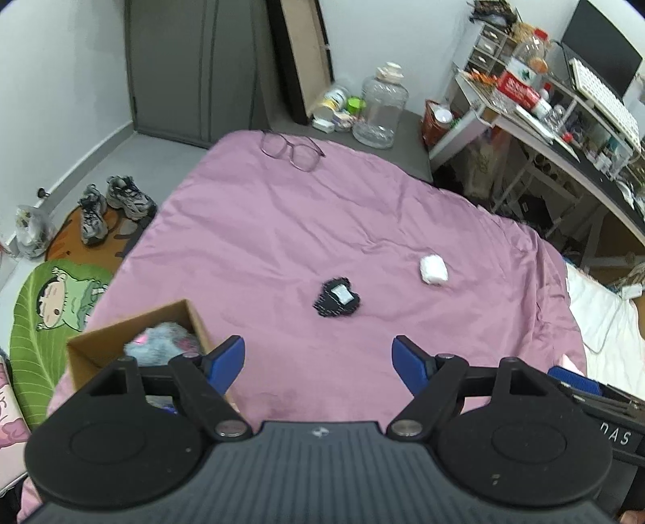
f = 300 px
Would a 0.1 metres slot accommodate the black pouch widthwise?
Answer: yes
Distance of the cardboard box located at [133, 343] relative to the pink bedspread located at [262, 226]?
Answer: Estimated: 0.280 metres.
